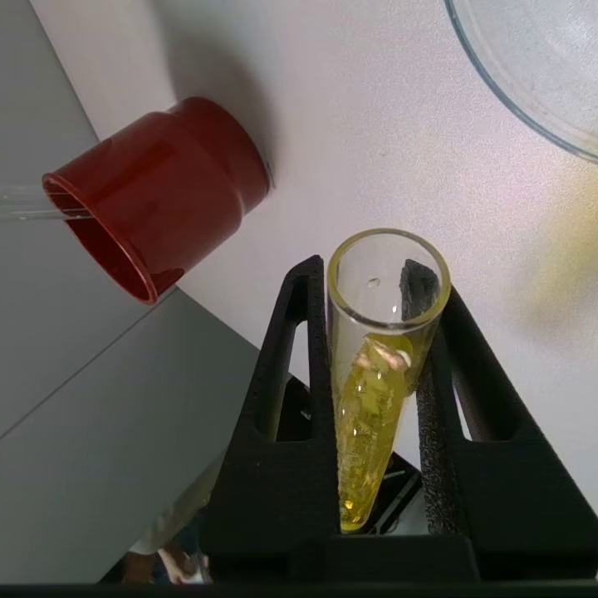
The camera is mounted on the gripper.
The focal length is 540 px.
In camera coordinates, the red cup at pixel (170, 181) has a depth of 25.8 cm.
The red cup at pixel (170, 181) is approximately 7.4 cm in width.
